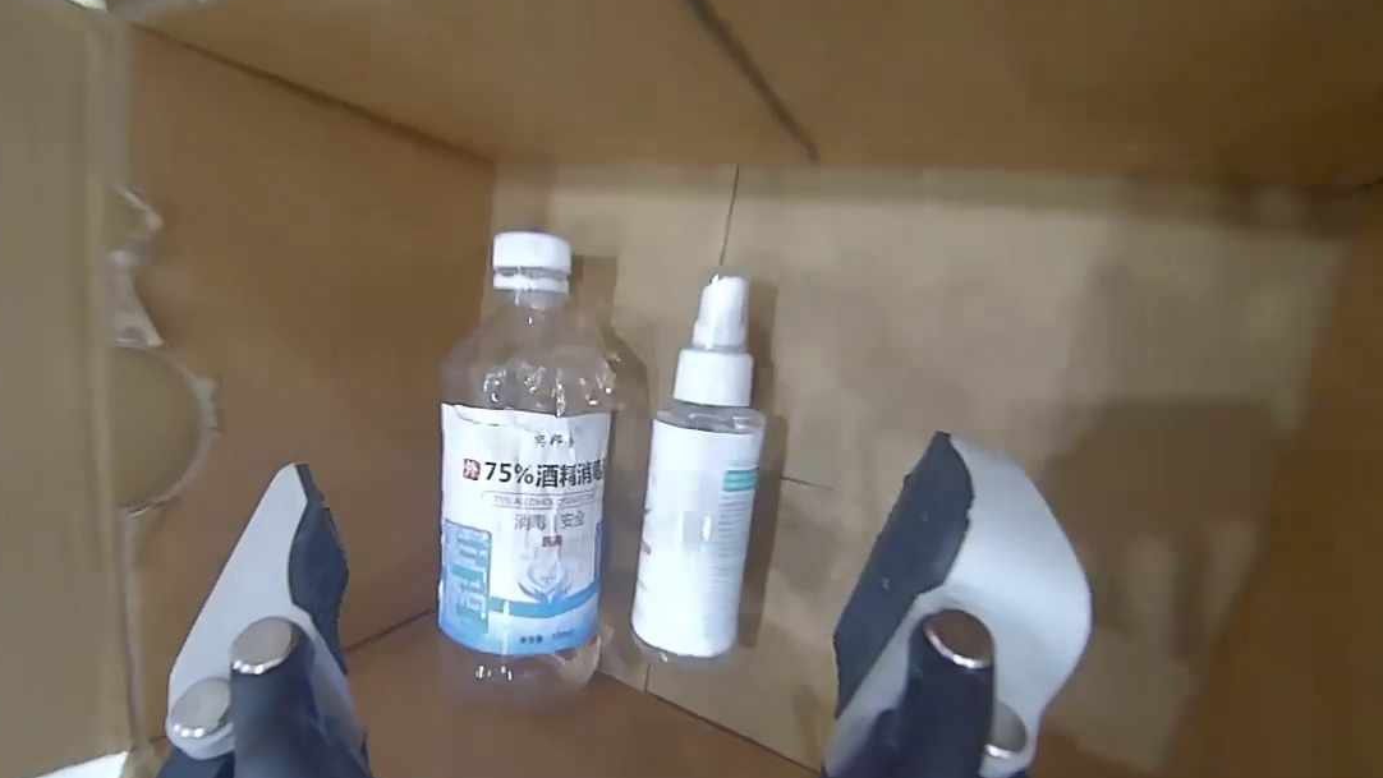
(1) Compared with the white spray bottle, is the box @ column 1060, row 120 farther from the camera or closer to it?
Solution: closer
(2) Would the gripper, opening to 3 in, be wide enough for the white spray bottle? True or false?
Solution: true
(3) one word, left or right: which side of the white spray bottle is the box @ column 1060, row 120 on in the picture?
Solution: right
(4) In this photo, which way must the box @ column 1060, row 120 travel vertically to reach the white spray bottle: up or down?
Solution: down
